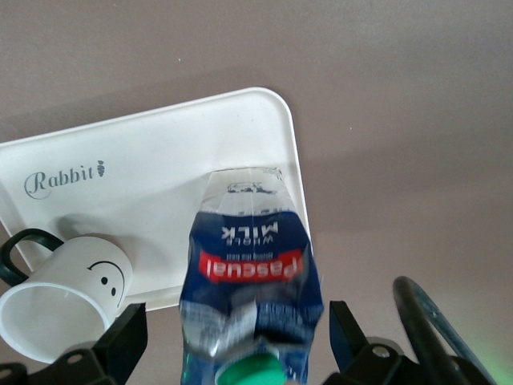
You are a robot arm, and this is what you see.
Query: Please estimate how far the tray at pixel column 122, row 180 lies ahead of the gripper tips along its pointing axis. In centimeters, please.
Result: 15.7 centimeters
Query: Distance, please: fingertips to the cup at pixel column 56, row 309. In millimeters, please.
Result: 237 millimeters
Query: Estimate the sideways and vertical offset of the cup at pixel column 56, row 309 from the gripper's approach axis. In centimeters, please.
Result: Left 18.5 centimeters; down 6.8 centimeters
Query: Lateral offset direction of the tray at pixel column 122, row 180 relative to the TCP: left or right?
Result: Left
